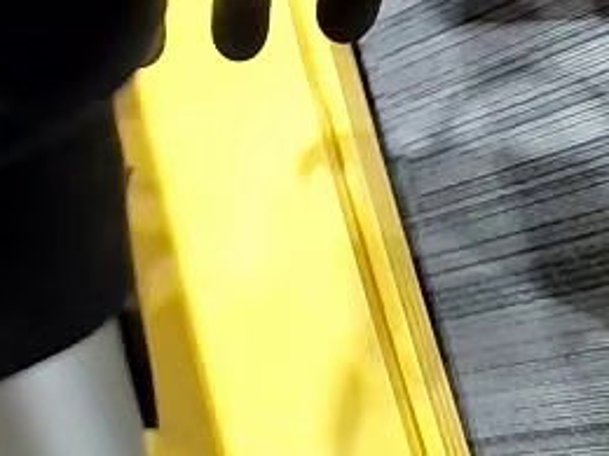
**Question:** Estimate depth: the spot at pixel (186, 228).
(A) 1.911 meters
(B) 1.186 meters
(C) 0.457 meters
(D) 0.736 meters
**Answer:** C

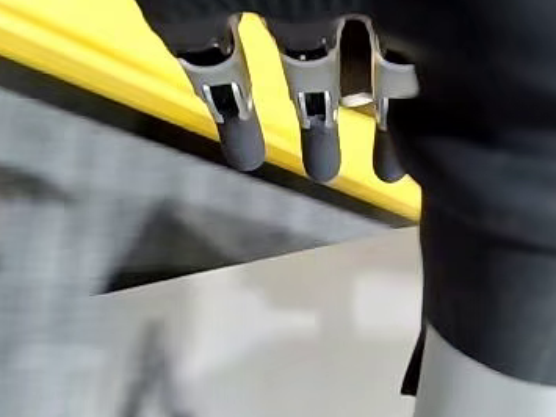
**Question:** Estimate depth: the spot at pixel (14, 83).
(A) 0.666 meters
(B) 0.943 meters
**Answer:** A

